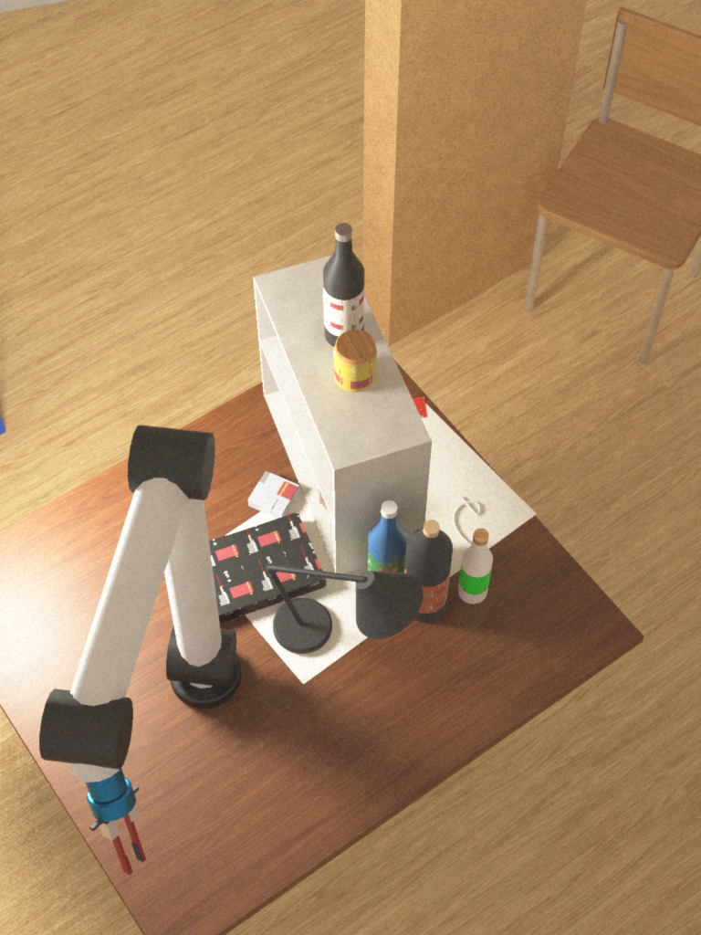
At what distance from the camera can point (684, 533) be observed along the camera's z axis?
4.015 meters

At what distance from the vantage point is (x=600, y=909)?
3470mm

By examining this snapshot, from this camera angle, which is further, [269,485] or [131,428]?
[131,428]

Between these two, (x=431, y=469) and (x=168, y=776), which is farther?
(x=431, y=469)

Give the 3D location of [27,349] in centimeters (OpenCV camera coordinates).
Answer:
(-96.0, -35.2, 435.0)

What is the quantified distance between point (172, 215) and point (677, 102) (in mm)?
1597

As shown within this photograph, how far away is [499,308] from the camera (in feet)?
14.541

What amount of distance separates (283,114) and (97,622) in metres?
3.008

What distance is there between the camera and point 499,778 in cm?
364.2

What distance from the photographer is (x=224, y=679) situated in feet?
9.055

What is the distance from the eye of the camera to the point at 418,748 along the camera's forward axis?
110.38 inches

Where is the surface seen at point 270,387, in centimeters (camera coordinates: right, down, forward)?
(-17.6, -17.6, 321.7)

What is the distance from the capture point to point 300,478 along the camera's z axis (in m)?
3.118

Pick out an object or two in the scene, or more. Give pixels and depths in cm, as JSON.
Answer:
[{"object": "book", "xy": [250, 561], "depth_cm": 298.0}]

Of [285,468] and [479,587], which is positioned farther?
[285,468]

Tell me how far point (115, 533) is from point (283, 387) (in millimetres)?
469

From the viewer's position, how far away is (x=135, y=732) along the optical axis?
282.1 cm

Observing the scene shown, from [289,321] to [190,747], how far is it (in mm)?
842
